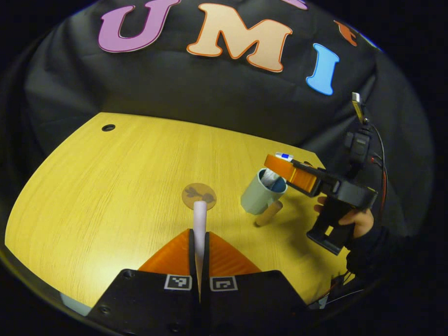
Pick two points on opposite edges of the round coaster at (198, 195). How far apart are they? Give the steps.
Real size ~ 8.7 cm
Opposite edges: (181, 195), (215, 196)
Apparent size = sqrt((215 - 181)**2 + (196 - 195)**2) = 34 px
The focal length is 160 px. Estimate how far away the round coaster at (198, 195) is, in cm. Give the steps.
Distance = focal length * real size / apparent size = 160 * 8.7 / 34 = 40.9 cm
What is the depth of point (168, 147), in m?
0.499
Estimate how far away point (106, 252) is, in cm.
22.3
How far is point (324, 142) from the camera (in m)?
0.627
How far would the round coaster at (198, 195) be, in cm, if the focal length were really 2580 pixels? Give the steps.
Distance = focal length * real size / apparent size = 2580 * 8.7 / 34 = 660.2 cm
